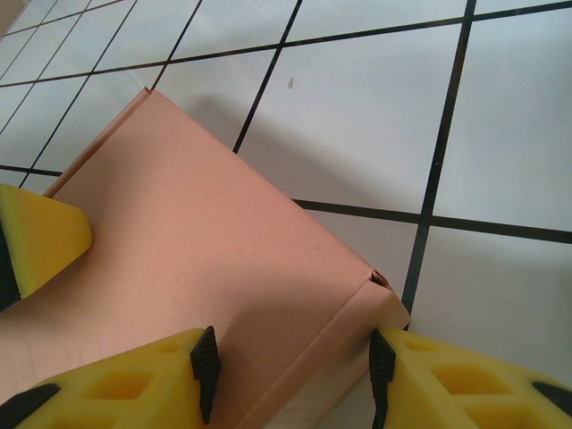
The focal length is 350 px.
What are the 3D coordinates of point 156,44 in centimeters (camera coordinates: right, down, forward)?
(-10.3, -13.8, 27.9)

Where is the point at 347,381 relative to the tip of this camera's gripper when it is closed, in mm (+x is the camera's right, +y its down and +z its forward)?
(16, 15, 12)

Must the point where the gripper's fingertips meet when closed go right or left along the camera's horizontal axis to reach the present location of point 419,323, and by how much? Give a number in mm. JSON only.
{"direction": "right", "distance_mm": 41}

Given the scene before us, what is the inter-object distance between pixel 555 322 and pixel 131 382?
11.1cm

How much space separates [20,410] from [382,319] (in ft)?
0.26

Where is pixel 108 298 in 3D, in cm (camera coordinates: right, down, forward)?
(-6.1, 2.8, 12.1)

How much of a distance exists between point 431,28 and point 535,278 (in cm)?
12.3

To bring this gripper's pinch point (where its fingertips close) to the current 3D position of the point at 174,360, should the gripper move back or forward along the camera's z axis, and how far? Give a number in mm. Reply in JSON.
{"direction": "back", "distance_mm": 20}

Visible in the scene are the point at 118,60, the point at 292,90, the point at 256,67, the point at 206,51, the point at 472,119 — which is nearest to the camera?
the point at 472,119

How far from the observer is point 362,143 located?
6.01 inches

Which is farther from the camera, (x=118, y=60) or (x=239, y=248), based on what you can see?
(x=118, y=60)

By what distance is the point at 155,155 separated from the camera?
0.473 feet

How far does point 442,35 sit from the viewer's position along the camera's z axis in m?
0.16

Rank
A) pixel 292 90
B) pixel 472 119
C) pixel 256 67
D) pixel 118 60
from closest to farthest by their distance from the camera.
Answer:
1. pixel 472 119
2. pixel 292 90
3. pixel 256 67
4. pixel 118 60

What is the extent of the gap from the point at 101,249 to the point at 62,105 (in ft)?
0.79

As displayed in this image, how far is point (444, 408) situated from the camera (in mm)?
56

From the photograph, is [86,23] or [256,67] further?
[86,23]

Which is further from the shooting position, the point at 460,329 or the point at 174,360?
the point at 460,329

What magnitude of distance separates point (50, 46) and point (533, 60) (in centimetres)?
45.6

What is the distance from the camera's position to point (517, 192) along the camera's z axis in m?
0.12

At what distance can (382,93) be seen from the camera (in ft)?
0.52

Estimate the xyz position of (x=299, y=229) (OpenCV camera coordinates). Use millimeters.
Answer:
(4, 3, 101)

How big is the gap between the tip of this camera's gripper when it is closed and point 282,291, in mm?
15

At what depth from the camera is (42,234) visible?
0.373ft

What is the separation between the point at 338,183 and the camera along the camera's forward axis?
0.489ft

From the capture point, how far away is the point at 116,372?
0.07m
